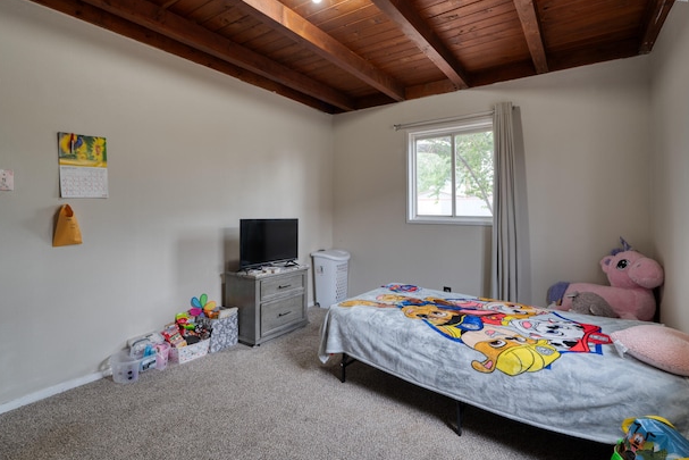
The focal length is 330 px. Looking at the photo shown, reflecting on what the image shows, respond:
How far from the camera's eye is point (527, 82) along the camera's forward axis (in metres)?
3.17

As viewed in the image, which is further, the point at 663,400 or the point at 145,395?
the point at 145,395

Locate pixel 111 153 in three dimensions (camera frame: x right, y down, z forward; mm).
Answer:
(-1741, -570, 2491)

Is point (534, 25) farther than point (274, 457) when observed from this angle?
Yes

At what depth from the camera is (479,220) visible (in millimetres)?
3477

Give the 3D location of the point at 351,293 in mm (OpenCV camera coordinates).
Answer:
(94, 851, 4425)

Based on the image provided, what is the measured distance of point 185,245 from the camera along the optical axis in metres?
2.98

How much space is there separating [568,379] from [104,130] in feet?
10.8

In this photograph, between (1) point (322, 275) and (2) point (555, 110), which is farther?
(1) point (322, 275)

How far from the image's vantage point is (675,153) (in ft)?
6.70

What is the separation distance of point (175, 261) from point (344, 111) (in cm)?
285

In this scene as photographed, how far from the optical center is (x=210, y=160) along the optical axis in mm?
3160

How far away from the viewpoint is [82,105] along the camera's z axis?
235 centimetres

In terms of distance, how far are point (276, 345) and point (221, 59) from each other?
108 inches

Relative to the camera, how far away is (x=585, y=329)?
75.5 inches

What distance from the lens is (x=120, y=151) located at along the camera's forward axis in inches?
100

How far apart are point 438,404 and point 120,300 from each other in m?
2.44

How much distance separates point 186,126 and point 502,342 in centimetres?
298

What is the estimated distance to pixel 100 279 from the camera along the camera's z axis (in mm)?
2450

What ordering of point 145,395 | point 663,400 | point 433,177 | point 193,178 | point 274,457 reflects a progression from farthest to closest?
point 433,177, point 193,178, point 145,395, point 274,457, point 663,400

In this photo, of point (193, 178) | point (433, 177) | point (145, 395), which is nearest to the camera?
point (145, 395)

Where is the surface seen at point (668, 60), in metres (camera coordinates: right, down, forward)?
(2.16, -1.13, 2.18)

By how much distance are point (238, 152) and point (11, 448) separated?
2634 mm
